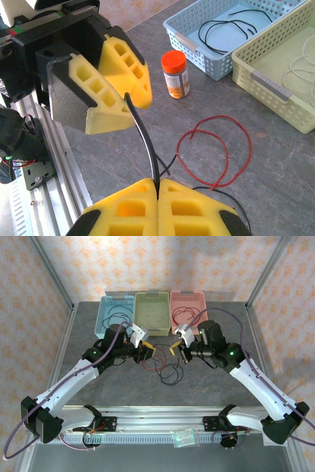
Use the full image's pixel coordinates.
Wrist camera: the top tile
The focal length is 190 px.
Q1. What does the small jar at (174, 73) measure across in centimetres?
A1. about 5.2 cm

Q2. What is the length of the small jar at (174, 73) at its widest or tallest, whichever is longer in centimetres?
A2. about 11.1 cm

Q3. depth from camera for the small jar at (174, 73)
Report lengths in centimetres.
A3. about 39.9 cm

